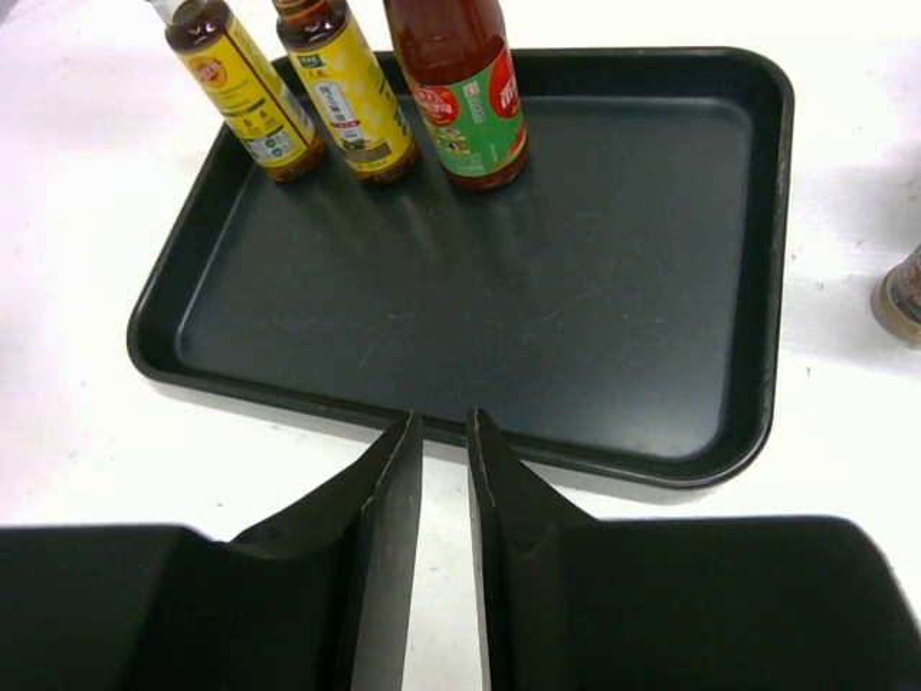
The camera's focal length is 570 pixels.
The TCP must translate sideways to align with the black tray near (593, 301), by 7.3 cm to the right.
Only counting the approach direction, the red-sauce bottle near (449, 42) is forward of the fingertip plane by 17.7 cm.
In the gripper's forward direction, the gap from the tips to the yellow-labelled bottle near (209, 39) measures 22.2 cm.
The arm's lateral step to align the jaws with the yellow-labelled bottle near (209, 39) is 12.2 cm to the left.
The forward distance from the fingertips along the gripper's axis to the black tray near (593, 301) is 12.5 cm.
